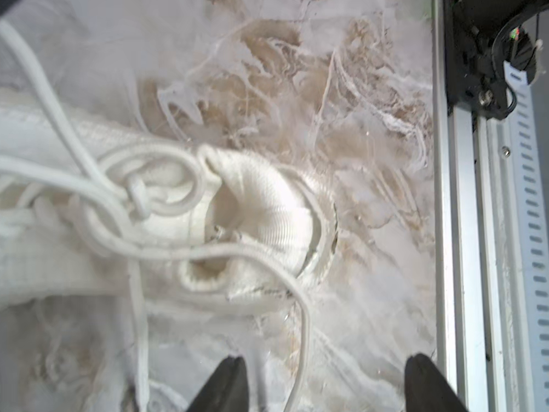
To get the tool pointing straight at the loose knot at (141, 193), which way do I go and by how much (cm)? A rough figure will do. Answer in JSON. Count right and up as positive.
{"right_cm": -6, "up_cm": 2}
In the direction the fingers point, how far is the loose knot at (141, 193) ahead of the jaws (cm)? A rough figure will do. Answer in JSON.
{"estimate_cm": 5}
